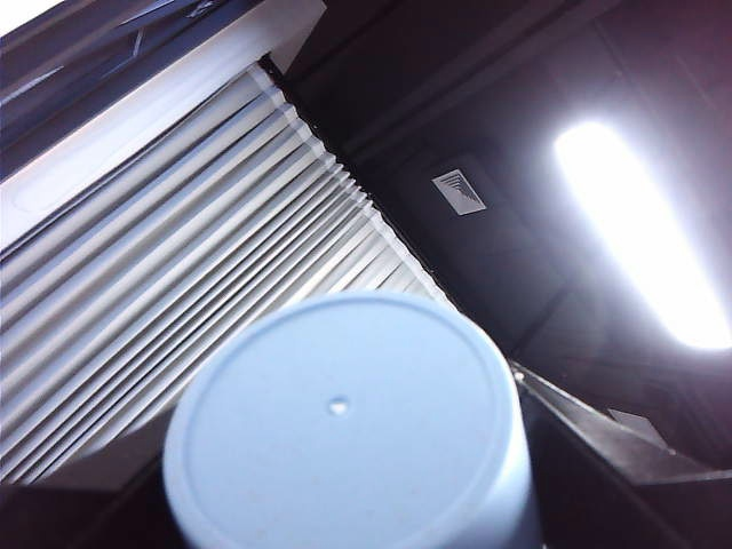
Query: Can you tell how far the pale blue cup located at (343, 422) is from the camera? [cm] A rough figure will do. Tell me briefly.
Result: Depth: 9 cm.
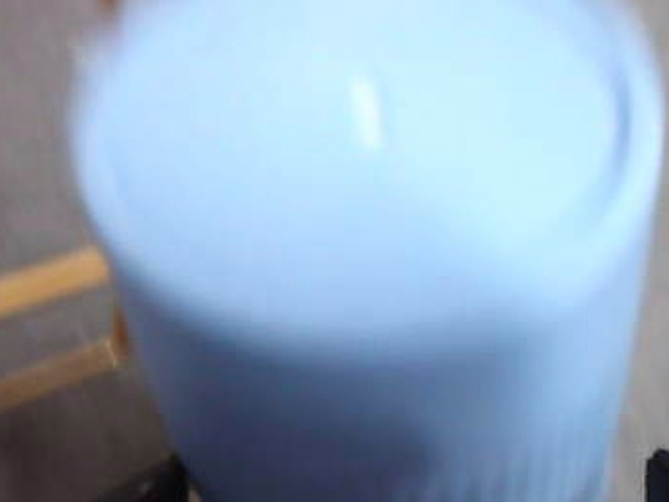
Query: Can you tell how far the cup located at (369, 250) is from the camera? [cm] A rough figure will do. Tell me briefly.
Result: Depth: 9 cm.
